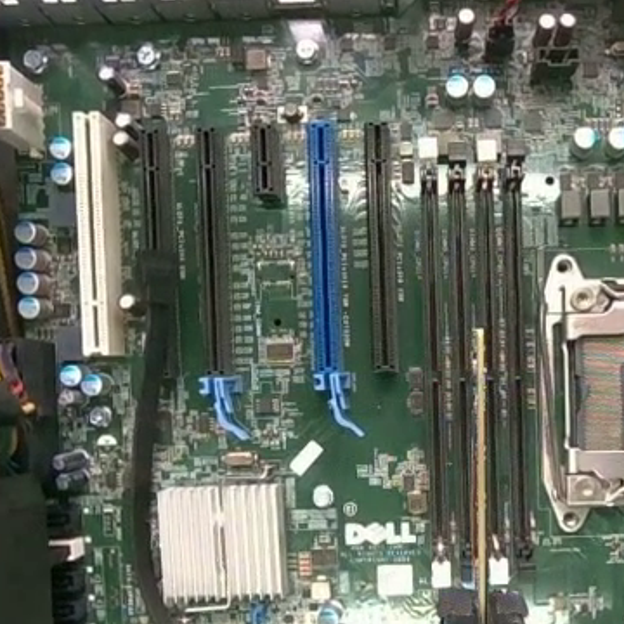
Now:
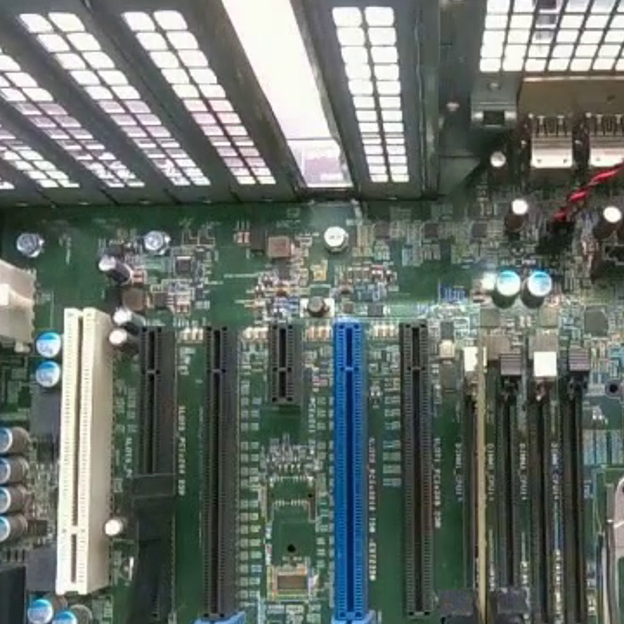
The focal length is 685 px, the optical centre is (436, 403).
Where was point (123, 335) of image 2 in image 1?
[125, 137]
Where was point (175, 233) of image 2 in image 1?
[165, 49]
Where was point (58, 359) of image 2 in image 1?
[69, 160]
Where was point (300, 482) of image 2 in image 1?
[283, 266]
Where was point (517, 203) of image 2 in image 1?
[464, 12]
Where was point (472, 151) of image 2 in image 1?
out of view
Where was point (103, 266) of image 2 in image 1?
[103, 75]
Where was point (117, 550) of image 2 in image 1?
[131, 327]
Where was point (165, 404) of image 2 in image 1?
[164, 197]
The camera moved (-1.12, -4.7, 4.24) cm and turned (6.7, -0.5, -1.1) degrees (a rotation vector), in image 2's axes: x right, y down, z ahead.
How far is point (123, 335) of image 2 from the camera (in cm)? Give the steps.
Same point in image 1: (125, 137)
Lens distortion: small
Without the rotation = (125, 137) rotated by (-6.7, 0.5, 1.1) degrees = (148, 221)
Disparity in y = 221 - 335 = -114 px
Pixels from centre = 221 - 403 = -182 px
Depth = (focal length * move down - pixels from centre * move ahead) / disparity = (685 * (-4.7) - (-182) * 4.24) / (-114) = (-3219.5 - (-771.68)) / (-114) = -2447.82 / (-114) = 21.5 cm
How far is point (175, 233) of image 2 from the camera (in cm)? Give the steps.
Same point in image 1: (165, 49)
Lens distortion: small
Without the rotation = (165, 49) rotated by (-6.7, 0.5, 1.1) degrees = (191, 141)
Disparity in y = 141 - 233 = -92 px
Pixels from centre = 141 - 403 = -262 px
Depth = (focal length * move down - pixels from centre * move ahead) / disparity = (685 * (-4.7) - (-262) * 4.24) / (-92) = (-3219.5 - (-1110.88)) / (-92) = -2108.62 / (-92) = 22.9 cm
